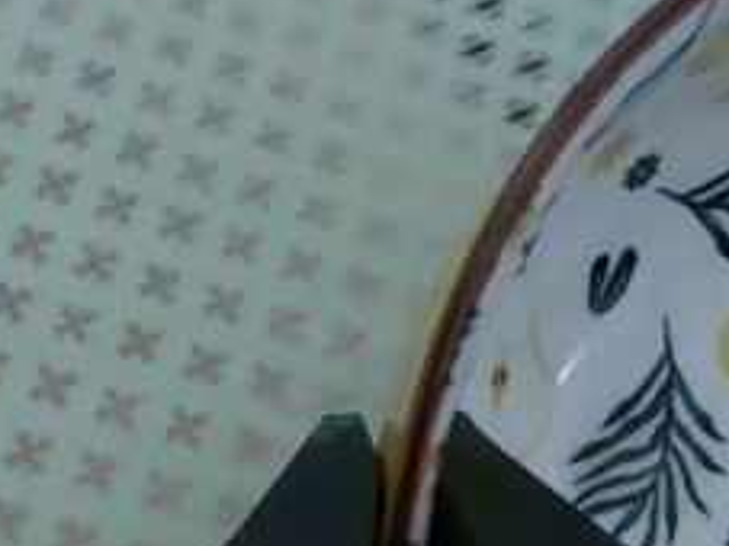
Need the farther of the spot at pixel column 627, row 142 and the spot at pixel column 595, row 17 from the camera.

spot at pixel column 595, row 17

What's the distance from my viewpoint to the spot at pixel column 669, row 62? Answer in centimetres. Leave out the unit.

11.6

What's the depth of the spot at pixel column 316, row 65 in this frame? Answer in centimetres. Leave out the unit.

20.0

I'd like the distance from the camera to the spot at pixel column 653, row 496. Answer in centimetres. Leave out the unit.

13.8

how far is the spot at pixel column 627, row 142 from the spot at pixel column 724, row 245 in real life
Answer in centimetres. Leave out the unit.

2.6

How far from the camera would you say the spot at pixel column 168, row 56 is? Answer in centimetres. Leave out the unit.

19.3

